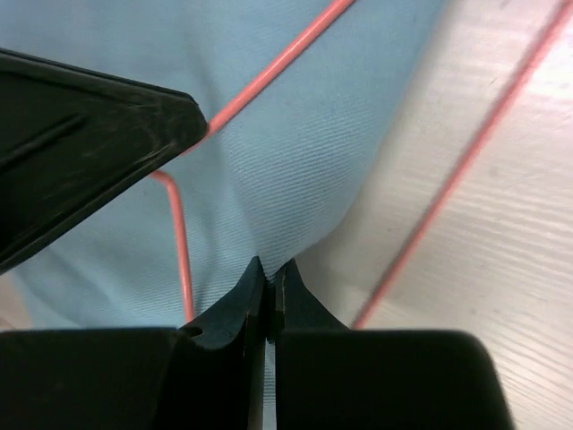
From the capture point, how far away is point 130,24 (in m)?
0.174

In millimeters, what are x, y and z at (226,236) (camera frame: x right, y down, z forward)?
(-28, 8, 163)

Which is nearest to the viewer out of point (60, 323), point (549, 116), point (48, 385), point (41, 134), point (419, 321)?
point (48, 385)

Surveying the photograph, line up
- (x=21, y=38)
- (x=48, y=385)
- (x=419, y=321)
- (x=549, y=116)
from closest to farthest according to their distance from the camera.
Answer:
1. (x=48, y=385)
2. (x=549, y=116)
3. (x=419, y=321)
4. (x=21, y=38)

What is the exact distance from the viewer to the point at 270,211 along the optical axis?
0.459 ft

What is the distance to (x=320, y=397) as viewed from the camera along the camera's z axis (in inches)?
1.17

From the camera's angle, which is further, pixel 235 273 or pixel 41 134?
pixel 235 273

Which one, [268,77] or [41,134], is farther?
[268,77]

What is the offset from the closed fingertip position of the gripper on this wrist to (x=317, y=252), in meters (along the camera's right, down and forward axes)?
(0.020, -0.001, 0.035)

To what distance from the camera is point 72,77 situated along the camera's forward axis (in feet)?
0.336

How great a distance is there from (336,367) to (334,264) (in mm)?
153

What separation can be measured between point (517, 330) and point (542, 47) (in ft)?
0.381

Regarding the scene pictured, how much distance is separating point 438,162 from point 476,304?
0.216 ft

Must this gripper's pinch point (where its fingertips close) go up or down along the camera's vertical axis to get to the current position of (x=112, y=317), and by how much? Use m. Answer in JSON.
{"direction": "down", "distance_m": 0.042}

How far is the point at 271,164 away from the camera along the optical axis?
140 mm

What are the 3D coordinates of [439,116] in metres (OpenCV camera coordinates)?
(0.066, -0.044, 0.153)

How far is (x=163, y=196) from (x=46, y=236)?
79 millimetres

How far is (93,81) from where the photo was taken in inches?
4.16

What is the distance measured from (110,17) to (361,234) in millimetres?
168

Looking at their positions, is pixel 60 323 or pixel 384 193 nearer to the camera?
pixel 384 193

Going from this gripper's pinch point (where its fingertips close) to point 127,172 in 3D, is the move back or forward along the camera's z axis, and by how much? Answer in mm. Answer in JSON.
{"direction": "back", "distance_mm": 31}

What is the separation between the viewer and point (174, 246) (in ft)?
0.612

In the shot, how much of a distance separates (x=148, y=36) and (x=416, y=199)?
0.494 feet

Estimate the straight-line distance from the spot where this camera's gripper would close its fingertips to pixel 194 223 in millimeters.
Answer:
51

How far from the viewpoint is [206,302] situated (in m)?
0.177

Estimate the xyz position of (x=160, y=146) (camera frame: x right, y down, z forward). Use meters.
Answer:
(-0.044, -0.024, 0.121)

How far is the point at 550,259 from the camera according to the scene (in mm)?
144
